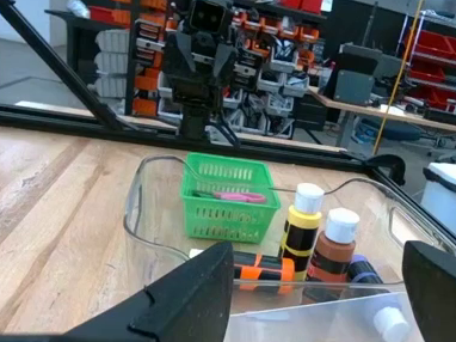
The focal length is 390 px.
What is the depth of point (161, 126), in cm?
78.0
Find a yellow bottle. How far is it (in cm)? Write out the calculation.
Location: (303, 221)
Edge pixels: (292, 259), (313, 184)
Size in pixels = √((313 - 292)² + (259 - 184)²) = 78 px
Actual size ≈ 7.7 cm
Distance from the camera = focal length · actual size / size in pixels = 390 · 7.7 / 78 = 38.5 cm
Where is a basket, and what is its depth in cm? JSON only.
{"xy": [221, 219], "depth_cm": 43.7}
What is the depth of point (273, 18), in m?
2.313
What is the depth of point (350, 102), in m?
2.470
